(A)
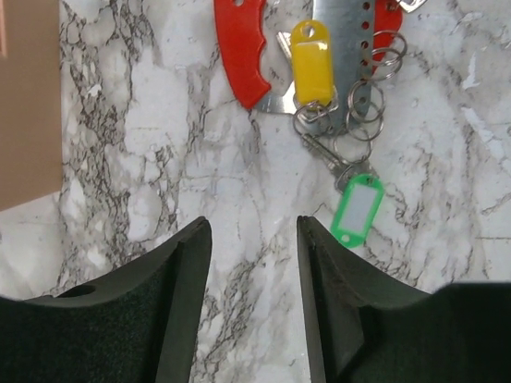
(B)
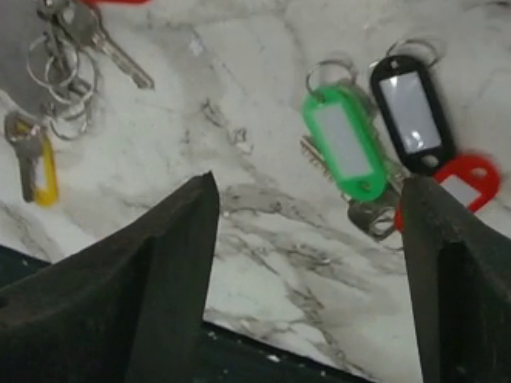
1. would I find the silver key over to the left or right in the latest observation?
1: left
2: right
1
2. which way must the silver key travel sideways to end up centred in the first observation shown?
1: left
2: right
1
